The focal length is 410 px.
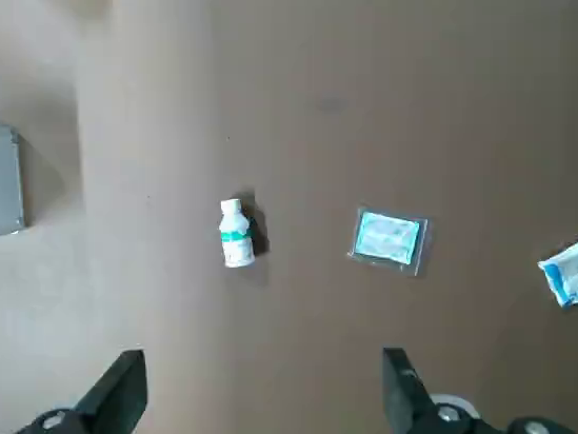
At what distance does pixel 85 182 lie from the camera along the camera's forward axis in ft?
2.082

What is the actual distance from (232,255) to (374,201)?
233 millimetres

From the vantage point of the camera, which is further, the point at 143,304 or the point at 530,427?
the point at 143,304

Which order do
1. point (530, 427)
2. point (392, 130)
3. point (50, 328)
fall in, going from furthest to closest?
point (50, 328) > point (392, 130) > point (530, 427)

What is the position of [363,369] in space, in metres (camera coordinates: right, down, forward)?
(0.123, 0.250, 0.671)

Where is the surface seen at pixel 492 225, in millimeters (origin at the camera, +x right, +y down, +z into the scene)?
(320, 14, 640)

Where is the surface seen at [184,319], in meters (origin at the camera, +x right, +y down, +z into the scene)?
(-0.169, 0.166, 0.662)

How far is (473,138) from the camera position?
622 mm

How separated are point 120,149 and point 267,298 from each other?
1.078 ft

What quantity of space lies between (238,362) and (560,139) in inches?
24.37

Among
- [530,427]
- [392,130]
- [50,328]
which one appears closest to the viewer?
[530,427]

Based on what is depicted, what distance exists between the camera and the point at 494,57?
0.606m

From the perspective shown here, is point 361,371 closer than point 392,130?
No

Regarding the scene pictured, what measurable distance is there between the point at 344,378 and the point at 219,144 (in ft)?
1.407

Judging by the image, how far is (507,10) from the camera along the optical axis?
1.958ft

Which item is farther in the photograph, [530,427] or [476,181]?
[476,181]

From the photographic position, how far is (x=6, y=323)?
66.6 centimetres

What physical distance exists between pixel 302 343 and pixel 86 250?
0.378m

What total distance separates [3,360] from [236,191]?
48.1 centimetres

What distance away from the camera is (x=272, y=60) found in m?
0.608

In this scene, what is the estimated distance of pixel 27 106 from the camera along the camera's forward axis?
620 millimetres

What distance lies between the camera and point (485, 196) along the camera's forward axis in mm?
634

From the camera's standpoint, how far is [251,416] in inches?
26.87
